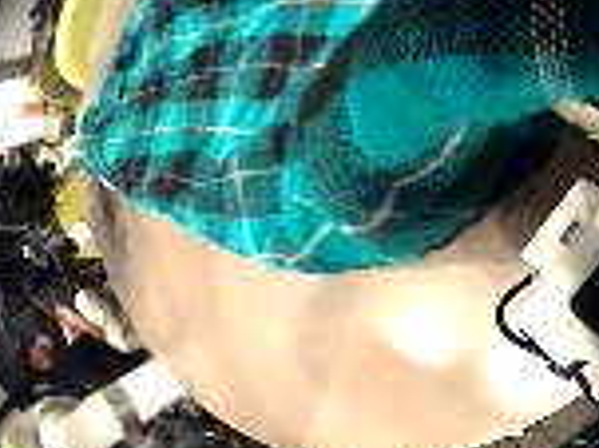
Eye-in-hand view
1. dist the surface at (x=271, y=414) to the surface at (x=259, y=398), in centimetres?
2.1 cm
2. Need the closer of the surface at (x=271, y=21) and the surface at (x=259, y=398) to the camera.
the surface at (x=271, y=21)
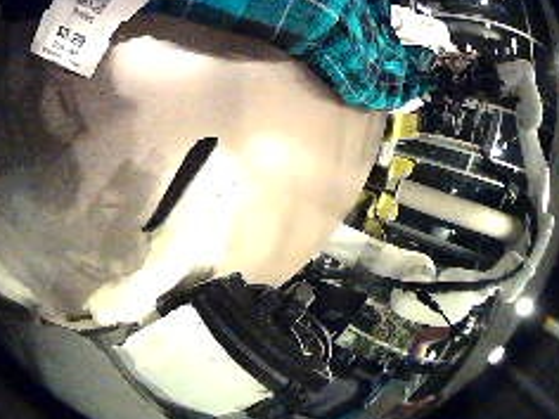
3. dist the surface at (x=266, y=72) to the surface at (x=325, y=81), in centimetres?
8.9 cm
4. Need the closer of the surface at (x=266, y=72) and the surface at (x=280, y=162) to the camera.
the surface at (x=266, y=72)
